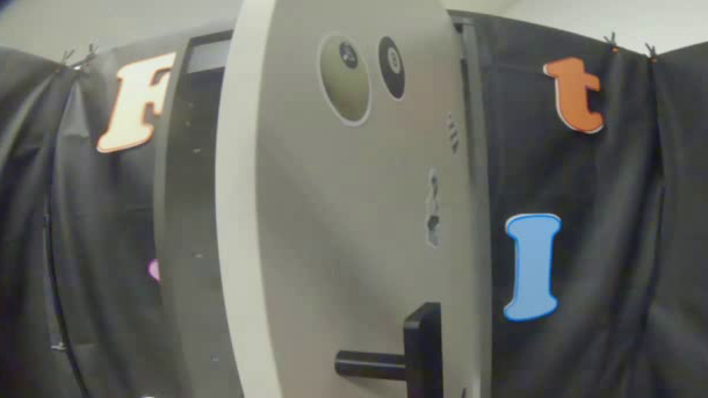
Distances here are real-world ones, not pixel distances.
<question>Based on this photo, what's the distance between the spot at (649, 165) and the spot at (657, 217)? No need to be exact.</question>
<answer>19 cm.</answer>
<question>Tell me the distance between the camera and the spot at (650, 281). No need to be exact.</question>
<answer>86 cm.</answer>
<question>Tell me the distance from the viewpoint to the spot at (669, 261). No need to be exact.</question>
<answer>81 cm.</answer>
<question>camera to the spot at (645, 288) distance pls
No need to be exact.</question>
<answer>85 cm.</answer>
<question>What depth would a depth sensor at the camera report for the spot at (657, 217)? No need to be exact.</question>
<answer>87 cm.</answer>
<question>Please report the distance between the lens and the spot at (649, 165). No need to be exact.</question>
<answer>88 cm.</answer>
<question>What's the as-the-crow-flies distance from the spot at (199, 369) to the spot at (645, 288)? No need to be exact.</question>
<answer>115 cm.</answer>
<question>Say the depth of the spot at (199, 369). No need to be exact.</question>
<answer>40 cm.</answer>
